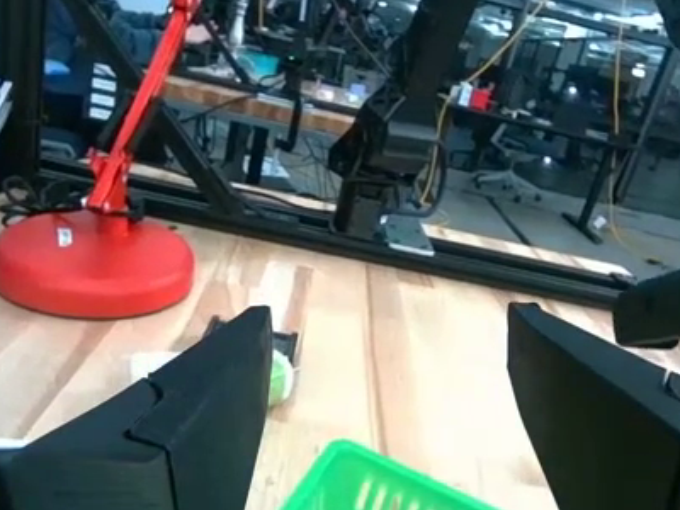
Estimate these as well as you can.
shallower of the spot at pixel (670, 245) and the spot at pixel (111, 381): The spot at pixel (111, 381).
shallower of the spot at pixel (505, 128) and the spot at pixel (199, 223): The spot at pixel (199, 223).
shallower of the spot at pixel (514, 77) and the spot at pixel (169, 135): The spot at pixel (169, 135).
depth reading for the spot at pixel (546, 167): 4.68 metres.
